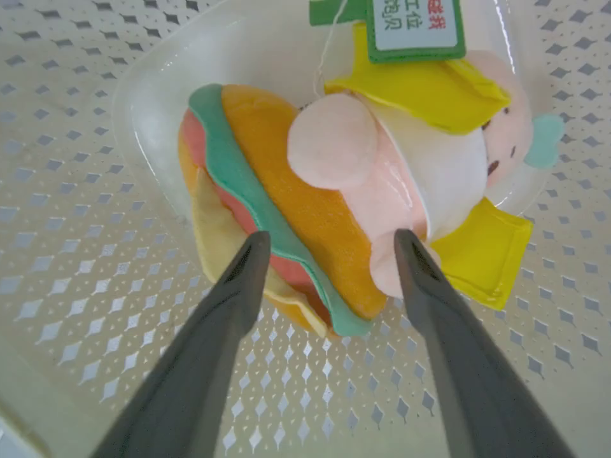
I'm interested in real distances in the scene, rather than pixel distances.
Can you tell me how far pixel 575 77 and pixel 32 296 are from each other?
0.895 feet

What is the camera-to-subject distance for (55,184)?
0.159 meters

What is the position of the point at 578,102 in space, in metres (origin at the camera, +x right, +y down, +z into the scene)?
(0.140, -0.065, 0.140)

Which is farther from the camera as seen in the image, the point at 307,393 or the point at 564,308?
the point at 307,393

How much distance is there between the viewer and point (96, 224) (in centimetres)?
17.6

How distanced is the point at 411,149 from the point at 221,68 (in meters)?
0.133

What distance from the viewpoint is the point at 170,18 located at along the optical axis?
6.36 inches

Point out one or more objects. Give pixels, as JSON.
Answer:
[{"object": "peach-pink plush doll", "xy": [343, 190]}]

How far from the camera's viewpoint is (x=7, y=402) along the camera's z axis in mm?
123

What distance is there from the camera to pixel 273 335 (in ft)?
0.685

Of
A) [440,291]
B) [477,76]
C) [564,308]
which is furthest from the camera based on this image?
[564,308]

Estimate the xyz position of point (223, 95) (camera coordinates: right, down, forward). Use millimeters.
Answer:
(-34, -56, 132)

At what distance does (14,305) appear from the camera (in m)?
0.136

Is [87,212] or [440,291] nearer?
[440,291]

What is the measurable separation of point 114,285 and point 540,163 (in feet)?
0.821

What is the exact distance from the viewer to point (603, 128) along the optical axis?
0.133 meters

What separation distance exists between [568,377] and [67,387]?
8.43 inches

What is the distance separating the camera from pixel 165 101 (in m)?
0.199
